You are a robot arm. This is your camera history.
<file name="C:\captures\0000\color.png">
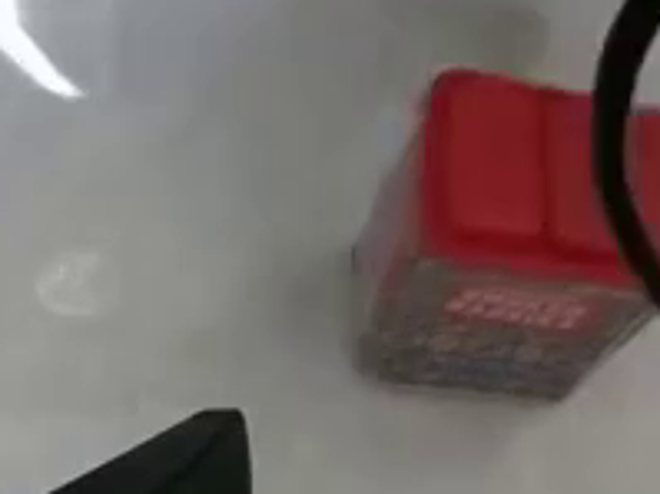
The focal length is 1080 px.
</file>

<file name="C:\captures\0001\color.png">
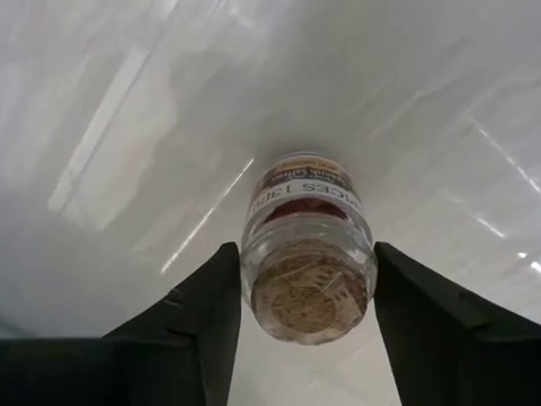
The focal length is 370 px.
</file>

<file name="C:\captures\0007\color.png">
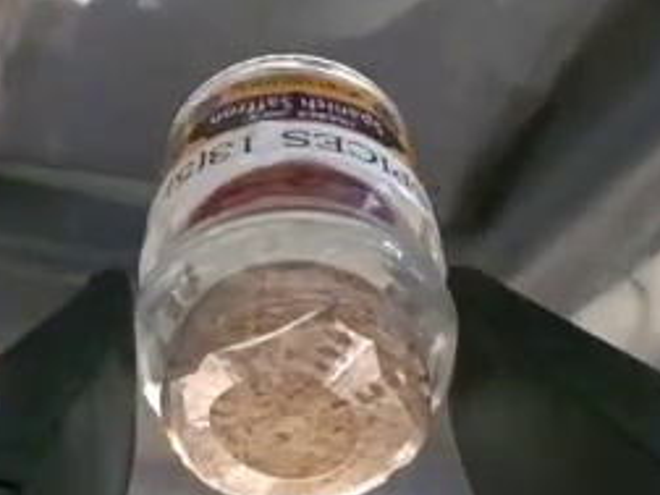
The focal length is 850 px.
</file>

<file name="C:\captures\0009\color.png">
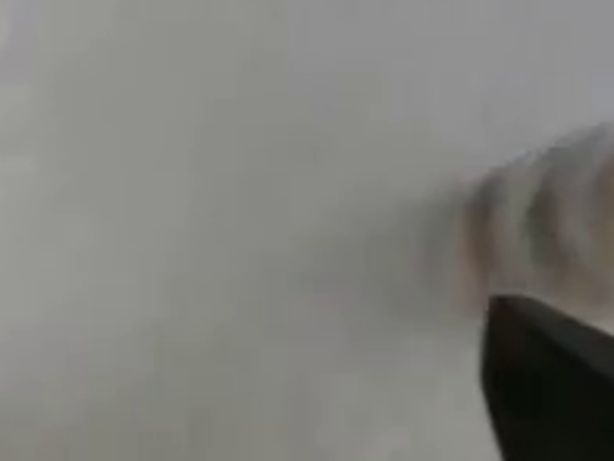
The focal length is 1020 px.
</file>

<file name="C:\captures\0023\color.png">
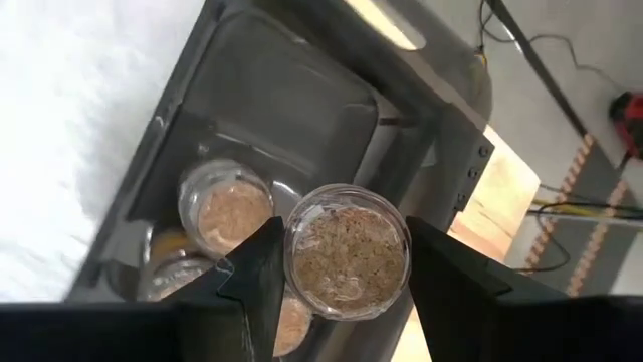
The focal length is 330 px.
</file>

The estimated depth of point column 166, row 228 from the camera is 18 cm.
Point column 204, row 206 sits 15 cm from the camera.
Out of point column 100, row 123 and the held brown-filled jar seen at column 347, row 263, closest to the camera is the held brown-filled jar seen at column 347, row 263.
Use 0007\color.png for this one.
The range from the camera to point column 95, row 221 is 23 cm.
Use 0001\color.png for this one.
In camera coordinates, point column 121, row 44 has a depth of 13 cm.
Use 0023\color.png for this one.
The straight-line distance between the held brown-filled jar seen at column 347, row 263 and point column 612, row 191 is 264 cm.
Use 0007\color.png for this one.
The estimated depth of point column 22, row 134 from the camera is 21 cm.
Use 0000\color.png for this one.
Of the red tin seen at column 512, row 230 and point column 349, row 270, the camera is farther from point column 349, row 270.
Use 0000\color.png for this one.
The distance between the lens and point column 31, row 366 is 28 cm.
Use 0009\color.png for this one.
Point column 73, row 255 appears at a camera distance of 22 cm.
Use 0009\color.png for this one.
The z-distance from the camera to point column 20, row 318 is 21 cm.
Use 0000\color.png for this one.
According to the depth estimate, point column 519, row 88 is 24 cm from the camera.
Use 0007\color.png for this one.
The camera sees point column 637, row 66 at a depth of 19 cm.
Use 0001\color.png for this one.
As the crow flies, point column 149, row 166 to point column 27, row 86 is 5 cm.
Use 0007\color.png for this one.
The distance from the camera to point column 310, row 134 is 10 cm.
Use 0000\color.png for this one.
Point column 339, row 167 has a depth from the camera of 32 cm.
